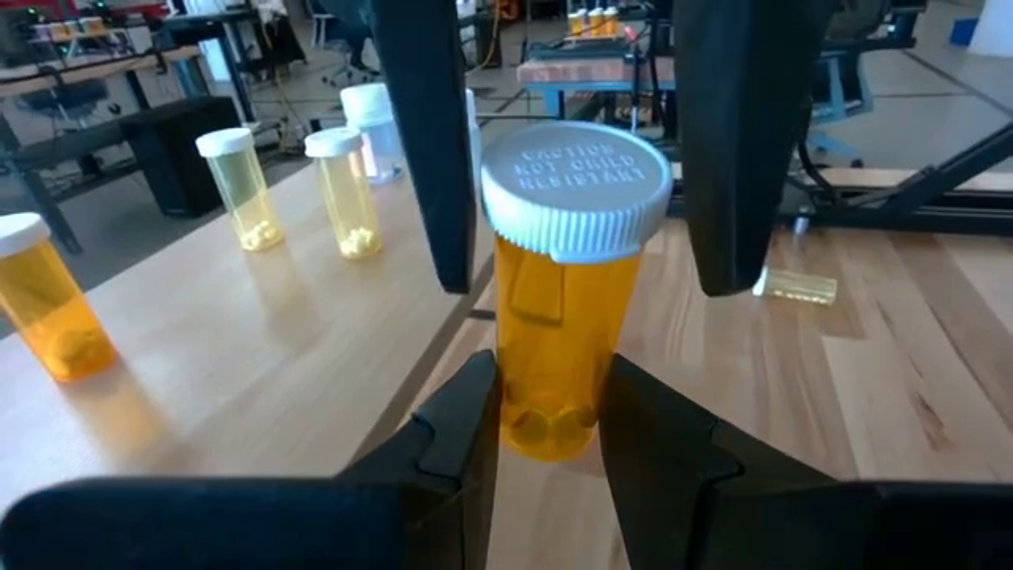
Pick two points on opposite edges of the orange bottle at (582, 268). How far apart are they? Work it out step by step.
Physical size ≈ 5.8 cm
Endpoints: (570, 122), (596, 424)
Apparent size = √((596 - 570)² + (424 - 122)²) = 303 px
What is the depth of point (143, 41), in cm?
313.0
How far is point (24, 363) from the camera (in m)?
0.216
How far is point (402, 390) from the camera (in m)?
0.186
